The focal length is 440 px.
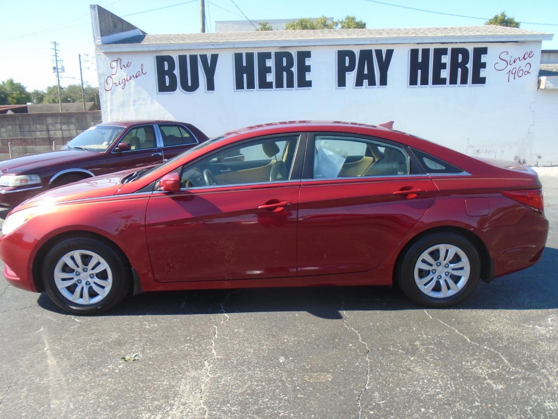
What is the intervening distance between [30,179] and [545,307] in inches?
264

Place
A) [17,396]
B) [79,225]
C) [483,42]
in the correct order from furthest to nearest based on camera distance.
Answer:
[483,42] → [79,225] → [17,396]

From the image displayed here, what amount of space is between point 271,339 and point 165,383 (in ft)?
2.89

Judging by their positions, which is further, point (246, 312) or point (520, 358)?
point (246, 312)

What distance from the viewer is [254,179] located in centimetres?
389

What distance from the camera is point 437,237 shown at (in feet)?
12.5

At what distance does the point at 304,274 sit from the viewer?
12.6ft

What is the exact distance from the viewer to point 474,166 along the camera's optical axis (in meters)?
3.97

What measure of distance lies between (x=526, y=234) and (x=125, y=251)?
11.4 feet

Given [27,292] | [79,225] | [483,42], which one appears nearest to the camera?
[79,225]

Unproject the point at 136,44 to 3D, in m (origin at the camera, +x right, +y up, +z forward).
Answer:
(-3.81, 4.43, 11.90)

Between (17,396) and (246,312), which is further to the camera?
(246,312)

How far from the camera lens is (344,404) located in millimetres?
2693

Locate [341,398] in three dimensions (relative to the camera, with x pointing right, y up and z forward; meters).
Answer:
(0.39, -1.17, 2.75)

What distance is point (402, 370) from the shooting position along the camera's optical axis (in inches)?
120

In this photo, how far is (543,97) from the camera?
1201cm

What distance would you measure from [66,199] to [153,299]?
1204 mm

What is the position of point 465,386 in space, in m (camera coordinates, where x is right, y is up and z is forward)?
(1.20, -1.14, 2.85)

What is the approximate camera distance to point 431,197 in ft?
12.5

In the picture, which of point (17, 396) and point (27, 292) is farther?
point (27, 292)

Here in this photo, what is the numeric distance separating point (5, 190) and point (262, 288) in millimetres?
4443

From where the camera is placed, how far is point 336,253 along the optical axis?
3818mm

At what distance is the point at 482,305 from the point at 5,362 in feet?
12.9
